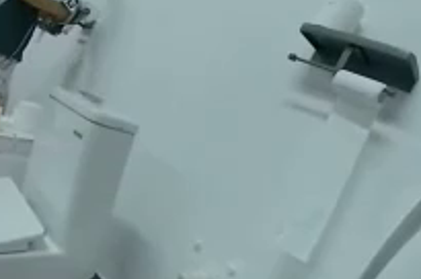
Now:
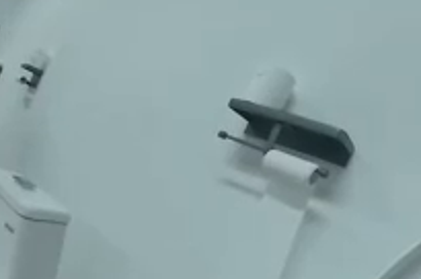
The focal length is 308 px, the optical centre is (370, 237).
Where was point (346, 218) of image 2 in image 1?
[407, 140]
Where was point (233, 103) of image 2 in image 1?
[304, 28]
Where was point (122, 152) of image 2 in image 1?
[185, 81]
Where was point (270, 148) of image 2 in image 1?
[339, 70]
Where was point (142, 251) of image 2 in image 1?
[203, 171]
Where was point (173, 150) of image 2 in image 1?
[238, 77]
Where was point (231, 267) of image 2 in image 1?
[292, 183]
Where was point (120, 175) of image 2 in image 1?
[182, 102]
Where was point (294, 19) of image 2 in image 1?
out of view
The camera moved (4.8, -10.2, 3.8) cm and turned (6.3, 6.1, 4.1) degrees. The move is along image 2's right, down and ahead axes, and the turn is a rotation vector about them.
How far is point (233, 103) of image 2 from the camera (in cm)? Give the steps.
In image 1: (304, 28)
Lens distortion: too large to triangulate
Estimated depth ≈ 60.4 cm
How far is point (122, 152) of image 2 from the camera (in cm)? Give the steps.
In image 1: (185, 81)
Lens distortion: too large to triangulate
Estimated depth ≈ 79.2 cm
